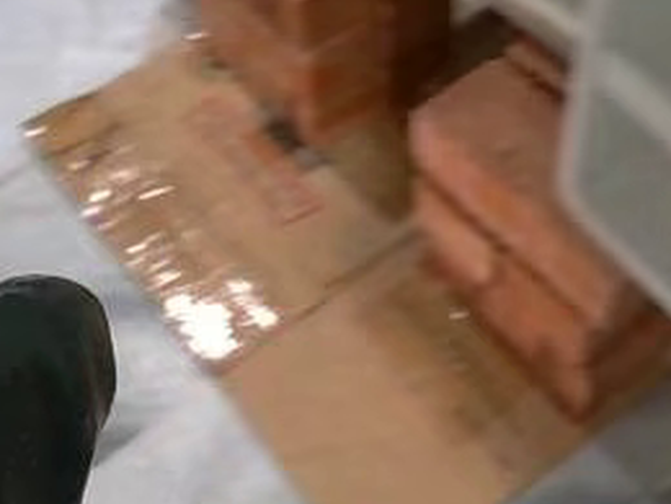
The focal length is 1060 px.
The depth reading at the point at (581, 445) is 84.0 centimeters.
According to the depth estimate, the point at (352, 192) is 99.5 centimeters from the camera.
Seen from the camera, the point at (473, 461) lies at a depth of 83.4 centimeters.
